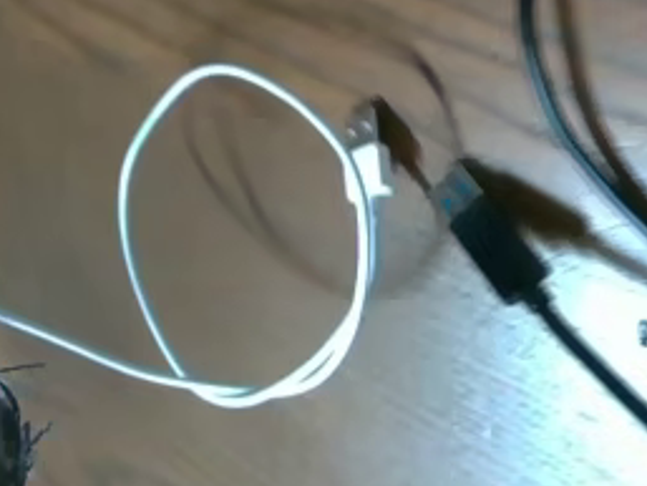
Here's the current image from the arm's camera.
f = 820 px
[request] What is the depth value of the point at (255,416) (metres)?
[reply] about 0.325 meters
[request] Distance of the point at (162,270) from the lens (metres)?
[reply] about 0.331 meters
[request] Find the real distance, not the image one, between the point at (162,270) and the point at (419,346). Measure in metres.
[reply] about 0.119 meters
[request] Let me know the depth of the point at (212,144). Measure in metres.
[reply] about 0.289 meters
